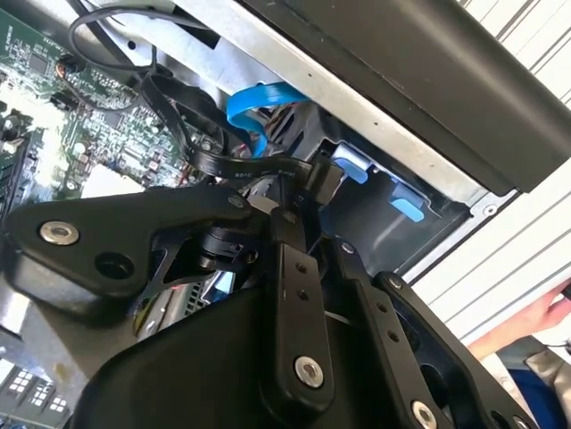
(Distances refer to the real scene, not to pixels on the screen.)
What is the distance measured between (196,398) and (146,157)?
0.27 metres

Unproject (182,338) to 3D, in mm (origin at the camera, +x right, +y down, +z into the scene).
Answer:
(-20, 24, 68)

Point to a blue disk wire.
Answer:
(253, 96)

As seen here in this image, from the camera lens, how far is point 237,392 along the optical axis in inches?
2.49

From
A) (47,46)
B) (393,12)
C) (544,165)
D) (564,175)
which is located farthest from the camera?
(564,175)

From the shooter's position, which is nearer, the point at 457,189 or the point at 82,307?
the point at 82,307

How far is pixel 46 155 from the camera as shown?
293 millimetres

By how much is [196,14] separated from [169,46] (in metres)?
0.08

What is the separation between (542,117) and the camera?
124 mm

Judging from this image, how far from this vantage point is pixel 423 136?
125 millimetres

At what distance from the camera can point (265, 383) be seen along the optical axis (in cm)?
6.5

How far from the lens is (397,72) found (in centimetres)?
11.3

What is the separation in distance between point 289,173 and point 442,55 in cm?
6.2

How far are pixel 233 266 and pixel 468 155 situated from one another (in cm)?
9.3

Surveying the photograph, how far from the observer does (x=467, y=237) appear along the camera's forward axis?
0.497ft

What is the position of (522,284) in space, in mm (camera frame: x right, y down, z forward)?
(257, 77, 378)

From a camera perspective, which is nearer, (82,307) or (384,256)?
(82,307)

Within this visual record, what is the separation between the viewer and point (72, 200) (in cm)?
7.8
